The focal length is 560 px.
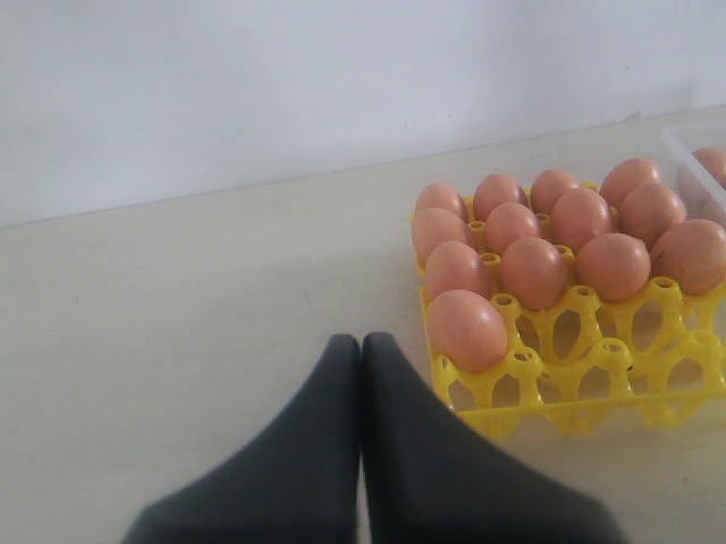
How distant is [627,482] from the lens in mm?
275

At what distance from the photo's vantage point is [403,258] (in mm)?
451

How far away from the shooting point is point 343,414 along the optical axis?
0.08 m

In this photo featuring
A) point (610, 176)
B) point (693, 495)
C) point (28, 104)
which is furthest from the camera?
point (28, 104)

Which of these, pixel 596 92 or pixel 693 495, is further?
pixel 596 92

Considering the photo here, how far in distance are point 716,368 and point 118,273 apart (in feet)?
1.46

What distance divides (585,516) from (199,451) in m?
0.31

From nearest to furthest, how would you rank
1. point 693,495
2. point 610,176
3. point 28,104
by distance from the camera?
point 693,495, point 610,176, point 28,104

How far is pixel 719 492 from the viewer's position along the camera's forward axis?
0.26 m

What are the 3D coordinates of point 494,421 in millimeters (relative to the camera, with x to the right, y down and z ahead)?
(66, 86, 277)

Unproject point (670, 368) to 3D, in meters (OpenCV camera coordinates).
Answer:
(0.154, 0.061, 0.280)

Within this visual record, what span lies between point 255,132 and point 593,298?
368 millimetres

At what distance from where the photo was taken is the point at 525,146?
595 millimetres

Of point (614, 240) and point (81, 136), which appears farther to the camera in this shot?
point (81, 136)

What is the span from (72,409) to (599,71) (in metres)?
0.55

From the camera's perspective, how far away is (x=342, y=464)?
0.07 meters

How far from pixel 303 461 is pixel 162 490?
28.0 cm

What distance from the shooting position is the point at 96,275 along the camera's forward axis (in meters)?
0.49

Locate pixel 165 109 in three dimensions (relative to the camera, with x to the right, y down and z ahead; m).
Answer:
(-0.184, -0.130, 0.529)

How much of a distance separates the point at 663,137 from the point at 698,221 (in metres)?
0.17

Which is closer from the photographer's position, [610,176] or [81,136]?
[610,176]

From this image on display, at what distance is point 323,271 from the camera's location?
0.45m

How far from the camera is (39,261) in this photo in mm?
530
